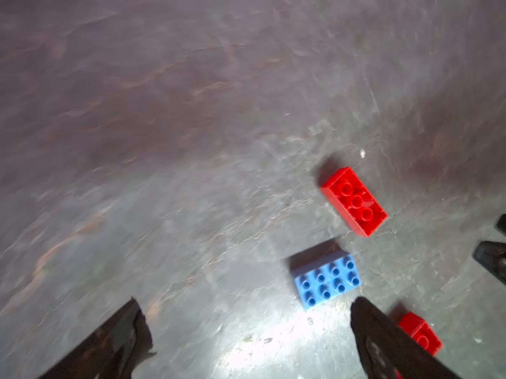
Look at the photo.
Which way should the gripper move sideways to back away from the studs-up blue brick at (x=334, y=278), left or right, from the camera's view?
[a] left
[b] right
[a]
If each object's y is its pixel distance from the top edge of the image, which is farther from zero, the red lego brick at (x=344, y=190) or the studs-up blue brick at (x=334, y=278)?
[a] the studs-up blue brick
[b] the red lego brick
[a]
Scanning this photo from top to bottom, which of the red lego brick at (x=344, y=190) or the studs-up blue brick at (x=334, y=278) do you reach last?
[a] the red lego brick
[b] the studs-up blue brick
[b]
